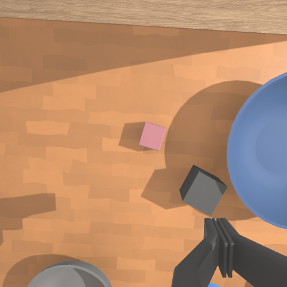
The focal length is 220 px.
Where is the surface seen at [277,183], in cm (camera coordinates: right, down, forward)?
(14.8, 4.4, 22.7)

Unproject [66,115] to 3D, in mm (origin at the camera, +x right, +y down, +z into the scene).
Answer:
(-84, -31, 244)

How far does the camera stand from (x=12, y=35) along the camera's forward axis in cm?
24.1

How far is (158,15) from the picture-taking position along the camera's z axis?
111.7 centimetres

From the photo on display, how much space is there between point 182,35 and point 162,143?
118 millimetres

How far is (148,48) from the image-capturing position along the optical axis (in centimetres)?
23.0

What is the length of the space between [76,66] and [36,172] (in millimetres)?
127

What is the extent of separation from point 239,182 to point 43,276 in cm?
23.4

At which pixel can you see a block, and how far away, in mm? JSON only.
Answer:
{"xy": [202, 190], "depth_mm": 204}

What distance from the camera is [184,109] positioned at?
0.23 metres

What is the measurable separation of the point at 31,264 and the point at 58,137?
0.510 feet

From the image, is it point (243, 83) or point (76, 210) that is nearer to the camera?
point (243, 83)

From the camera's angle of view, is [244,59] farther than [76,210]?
No

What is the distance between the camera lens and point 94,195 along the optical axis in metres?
0.25

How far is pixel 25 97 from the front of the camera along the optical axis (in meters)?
0.25

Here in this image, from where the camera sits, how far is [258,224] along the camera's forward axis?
0.24 metres

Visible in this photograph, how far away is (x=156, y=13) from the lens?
1117 mm
